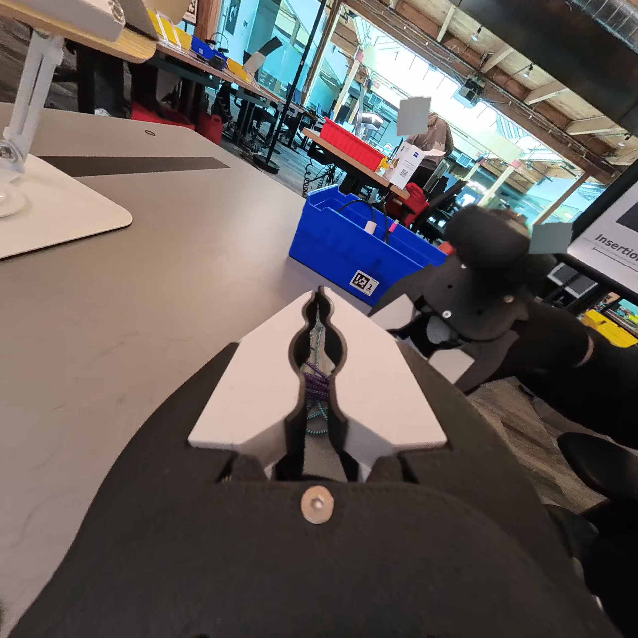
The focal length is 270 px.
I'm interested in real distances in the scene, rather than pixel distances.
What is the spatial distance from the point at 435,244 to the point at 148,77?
3.160 metres

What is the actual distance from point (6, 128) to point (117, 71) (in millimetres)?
2615

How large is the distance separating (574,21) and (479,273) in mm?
4654

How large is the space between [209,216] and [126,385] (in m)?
0.316

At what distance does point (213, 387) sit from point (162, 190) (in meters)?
0.449

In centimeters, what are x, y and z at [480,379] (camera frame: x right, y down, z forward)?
(11.7, 4.4, 19.3)

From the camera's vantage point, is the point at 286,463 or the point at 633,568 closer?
the point at 286,463

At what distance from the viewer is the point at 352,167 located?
1651 millimetres

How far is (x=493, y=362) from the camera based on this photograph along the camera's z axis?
193mm

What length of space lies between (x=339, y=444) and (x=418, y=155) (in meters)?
1.931

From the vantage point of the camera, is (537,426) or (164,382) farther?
(537,426)

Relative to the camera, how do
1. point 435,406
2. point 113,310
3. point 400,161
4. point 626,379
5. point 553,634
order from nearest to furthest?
point 553,634
point 435,406
point 113,310
point 626,379
point 400,161

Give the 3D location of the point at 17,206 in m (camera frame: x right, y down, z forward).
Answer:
(-0.278, -0.104, 0.246)

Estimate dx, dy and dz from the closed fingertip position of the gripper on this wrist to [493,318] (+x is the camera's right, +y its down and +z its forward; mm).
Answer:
(128, 15, 44)

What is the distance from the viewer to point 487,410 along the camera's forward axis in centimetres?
181.4

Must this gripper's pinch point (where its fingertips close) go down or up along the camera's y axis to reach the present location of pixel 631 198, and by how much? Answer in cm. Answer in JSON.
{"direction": "up", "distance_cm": 18.9}

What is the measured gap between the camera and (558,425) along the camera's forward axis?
205.3 cm

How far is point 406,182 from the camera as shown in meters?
1.675

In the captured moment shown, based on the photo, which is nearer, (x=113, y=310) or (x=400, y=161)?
(x=113, y=310)

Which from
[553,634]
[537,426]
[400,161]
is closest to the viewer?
[553,634]

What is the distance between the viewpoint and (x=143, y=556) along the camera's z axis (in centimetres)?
4.3

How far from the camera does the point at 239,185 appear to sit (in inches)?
23.15

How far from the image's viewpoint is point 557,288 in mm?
1426

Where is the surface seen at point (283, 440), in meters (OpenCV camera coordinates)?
(-0.009, 0.032, 0.070)

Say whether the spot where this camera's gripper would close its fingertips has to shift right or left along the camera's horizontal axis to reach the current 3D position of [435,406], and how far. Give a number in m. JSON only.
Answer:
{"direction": "right", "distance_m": 0.031}

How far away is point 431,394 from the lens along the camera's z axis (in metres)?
0.075

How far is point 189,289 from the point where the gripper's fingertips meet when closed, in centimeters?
19.1
